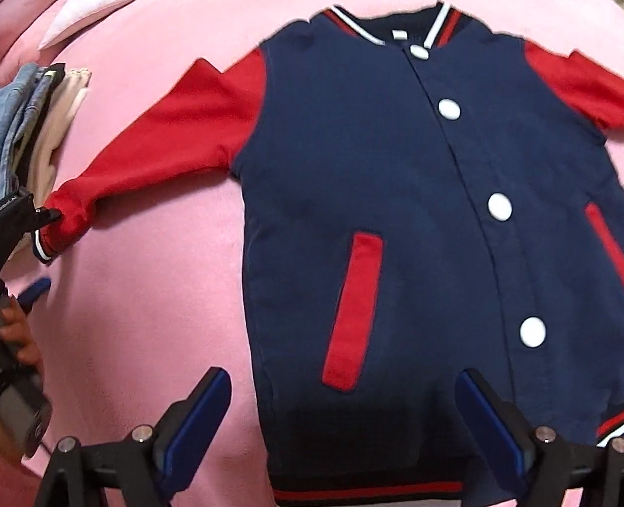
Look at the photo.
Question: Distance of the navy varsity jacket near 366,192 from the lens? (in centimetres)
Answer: 17.6cm

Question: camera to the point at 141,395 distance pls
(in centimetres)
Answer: 18.0cm

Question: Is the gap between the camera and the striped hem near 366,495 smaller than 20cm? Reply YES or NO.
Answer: YES

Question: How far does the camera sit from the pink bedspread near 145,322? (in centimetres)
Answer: 19.3cm

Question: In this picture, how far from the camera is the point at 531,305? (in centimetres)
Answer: 13.8cm

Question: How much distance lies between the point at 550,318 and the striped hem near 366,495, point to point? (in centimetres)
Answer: 14.9cm

